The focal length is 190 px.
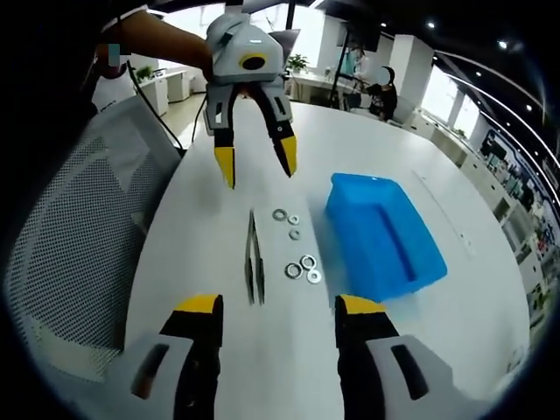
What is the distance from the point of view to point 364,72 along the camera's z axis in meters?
1.331

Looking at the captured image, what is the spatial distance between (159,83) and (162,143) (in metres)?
3.312

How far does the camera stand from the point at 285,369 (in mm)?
121

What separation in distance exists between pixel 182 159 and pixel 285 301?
0.997ft

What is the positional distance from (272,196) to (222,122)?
0.412 ft

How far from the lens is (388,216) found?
0.261 m

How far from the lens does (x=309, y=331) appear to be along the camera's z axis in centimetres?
14.9

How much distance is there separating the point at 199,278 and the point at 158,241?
0.075 m

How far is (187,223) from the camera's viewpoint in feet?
0.698

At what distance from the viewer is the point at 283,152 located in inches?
8.34

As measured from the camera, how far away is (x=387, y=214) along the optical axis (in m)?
0.264

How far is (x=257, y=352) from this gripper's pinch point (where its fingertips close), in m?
0.066

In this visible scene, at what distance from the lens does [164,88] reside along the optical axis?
7.338 ft

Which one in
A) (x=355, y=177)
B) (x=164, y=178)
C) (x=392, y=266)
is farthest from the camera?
(x=164, y=178)

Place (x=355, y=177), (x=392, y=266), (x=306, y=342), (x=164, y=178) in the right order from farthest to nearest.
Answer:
(x=164, y=178) > (x=355, y=177) > (x=392, y=266) > (x=306, y=342)

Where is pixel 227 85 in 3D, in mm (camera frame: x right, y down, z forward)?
(-63, -151, 172)

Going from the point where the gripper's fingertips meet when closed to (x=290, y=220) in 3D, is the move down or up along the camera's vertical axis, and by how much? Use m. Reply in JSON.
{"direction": "up", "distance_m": 0.053}

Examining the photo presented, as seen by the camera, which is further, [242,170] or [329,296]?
[242,170]

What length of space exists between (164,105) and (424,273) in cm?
381.3

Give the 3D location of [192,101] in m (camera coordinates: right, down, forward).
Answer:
(-1.833, -2.317, 2.997)

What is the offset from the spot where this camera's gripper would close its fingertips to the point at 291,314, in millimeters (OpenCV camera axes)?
(6, 34, 34)

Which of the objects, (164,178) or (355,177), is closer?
(355,177)

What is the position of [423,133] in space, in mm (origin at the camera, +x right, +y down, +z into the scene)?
(2400, -1372, 2246)

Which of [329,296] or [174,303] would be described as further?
[329,296]

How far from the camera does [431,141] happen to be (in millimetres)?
2091

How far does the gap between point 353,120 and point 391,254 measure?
1.982 feet

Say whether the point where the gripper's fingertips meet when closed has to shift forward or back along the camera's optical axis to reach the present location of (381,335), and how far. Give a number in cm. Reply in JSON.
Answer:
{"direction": "back", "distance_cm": 6.5}
